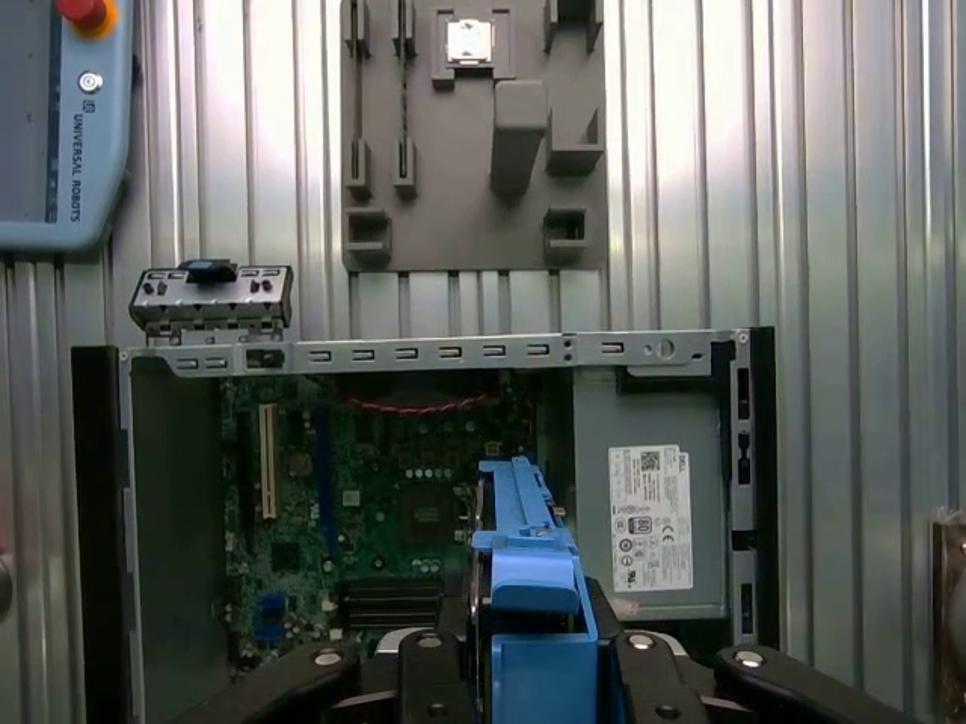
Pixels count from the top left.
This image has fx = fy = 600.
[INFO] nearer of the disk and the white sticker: disk
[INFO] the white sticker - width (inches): 1.7
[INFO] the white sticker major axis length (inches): 3.0
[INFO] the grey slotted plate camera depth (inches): 18.3
